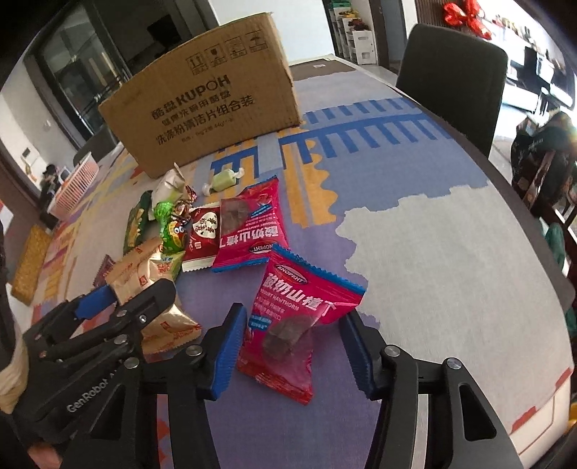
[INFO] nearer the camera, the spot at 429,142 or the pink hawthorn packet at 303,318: The pink hawthorn packet at 303,318.
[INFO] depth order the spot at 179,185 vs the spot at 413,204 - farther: The spot at 179,185.
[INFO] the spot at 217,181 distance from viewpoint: 20.9 cm.
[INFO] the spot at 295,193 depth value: 18.6 cm.
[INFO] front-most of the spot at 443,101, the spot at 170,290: The spot at 170,290.
